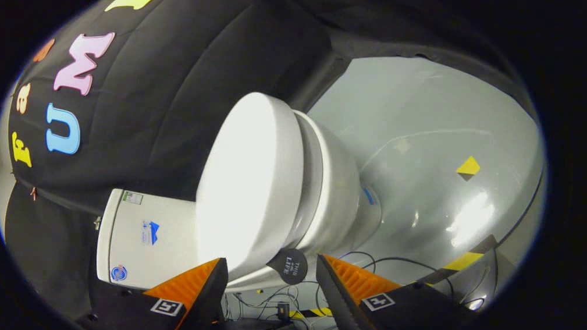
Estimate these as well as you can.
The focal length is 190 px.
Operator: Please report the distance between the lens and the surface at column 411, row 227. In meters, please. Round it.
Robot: 0.40 m
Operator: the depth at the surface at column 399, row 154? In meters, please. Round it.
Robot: 0.50 m
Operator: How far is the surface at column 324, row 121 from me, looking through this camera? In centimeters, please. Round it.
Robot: 79 cm
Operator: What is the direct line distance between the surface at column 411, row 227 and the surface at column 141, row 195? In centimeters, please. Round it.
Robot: 79 cm
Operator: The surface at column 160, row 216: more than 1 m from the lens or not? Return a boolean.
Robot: False
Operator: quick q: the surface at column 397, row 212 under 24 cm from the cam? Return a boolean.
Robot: False
